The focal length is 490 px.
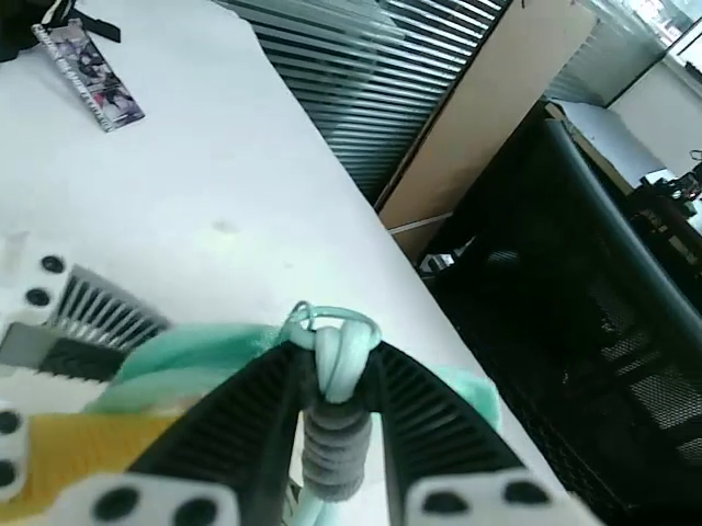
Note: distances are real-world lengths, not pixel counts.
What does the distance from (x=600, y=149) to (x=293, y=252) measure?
1.116 metres

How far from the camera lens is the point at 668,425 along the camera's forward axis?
19.26 inches

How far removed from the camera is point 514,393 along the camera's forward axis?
2.110 feet

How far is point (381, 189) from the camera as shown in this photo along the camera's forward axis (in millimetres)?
1282

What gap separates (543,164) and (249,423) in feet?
1.655

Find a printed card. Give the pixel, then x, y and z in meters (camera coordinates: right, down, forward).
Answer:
(94, 76), at (-0.237, -0.167, 0.442)

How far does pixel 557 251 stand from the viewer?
0.535 meters

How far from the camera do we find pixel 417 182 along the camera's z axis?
1.173 m

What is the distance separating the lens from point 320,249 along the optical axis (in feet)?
1.618

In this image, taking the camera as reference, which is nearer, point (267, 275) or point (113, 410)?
point (113, 410)

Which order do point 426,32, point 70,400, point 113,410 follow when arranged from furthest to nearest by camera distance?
point 426,32, point 70,400, point 113,410

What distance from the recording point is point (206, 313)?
384mm

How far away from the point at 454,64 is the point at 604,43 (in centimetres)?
48.0

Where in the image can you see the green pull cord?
[333, 356]

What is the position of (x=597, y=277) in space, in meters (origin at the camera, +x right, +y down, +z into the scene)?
(0.235, 0.015, 0.495)

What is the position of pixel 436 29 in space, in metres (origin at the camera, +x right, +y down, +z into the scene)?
(0.145, -0.454, 0.961)

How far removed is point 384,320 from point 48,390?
28.1 centimetres

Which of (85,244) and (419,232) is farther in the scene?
(419,232)

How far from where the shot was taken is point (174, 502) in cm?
7.2
